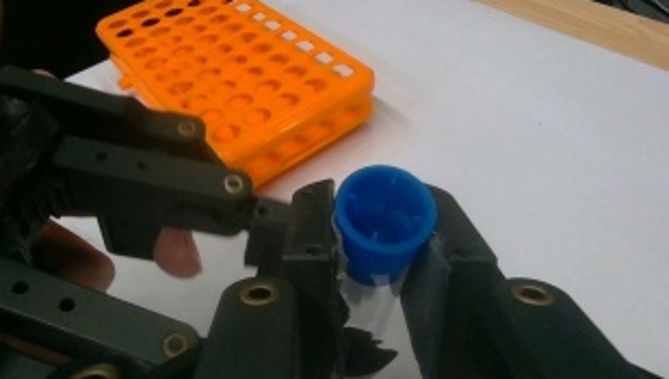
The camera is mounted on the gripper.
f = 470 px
> Please determine how far apart the surface at (9,319) and the surface at (256,362) are. Use a full sentence.
Measured point to point, the surface at (9,319) and the surface at (256,362) are 74 mm apart.
> Please report how much more distance separates the camera from the surface at (286,48) than from the surface at (14,369). Use a full sentence.
With the surface at (14,369) set to zero depth, the surface at (286,48) sits at 252 mm.
> Guess how far the surface at (11,347) is from the lens. Use a full sentence.
The z-distance from the camera to the surface at (11,347) is 95 mm.
> Which would the camera see as farther away: the surface at (256,362) or the surface at (9,319)? Use a full sentence.
When the surface at (256,362) and the surface at (9,319) are compared by camera distance, the farther is the surface at (9,319).
> Find the depth of the surface at (295,29). Use a full sentence.
The surface at (295,29) has a depth from the camera of 360 mm.
> The surface at (576,150) is how far from the camera? Use a full sentence.
Measured from the camera, the surface at (576,150) is 309 mm away.
